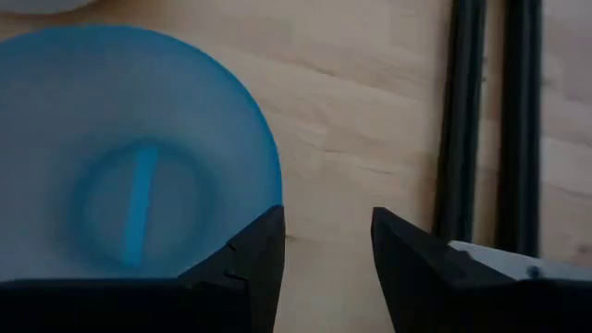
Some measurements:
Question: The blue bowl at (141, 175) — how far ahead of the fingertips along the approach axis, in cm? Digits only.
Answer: 10.3

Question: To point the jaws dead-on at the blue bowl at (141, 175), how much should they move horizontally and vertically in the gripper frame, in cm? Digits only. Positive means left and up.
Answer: (+12.3, -2.4)

